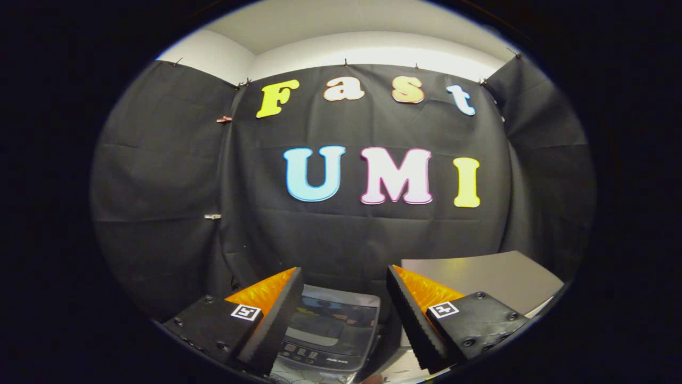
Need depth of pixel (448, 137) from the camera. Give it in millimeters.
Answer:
~789 millimetres
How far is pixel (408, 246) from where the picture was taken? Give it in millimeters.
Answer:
~814 millimetres
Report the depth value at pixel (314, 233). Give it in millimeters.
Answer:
~864 millimetres
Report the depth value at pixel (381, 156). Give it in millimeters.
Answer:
~842 millimetres
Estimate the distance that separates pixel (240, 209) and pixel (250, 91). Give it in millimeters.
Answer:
~1035 millimetres
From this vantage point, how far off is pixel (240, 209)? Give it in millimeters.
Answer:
~919 millimetres
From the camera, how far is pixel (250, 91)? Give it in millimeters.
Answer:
~948 millimetres
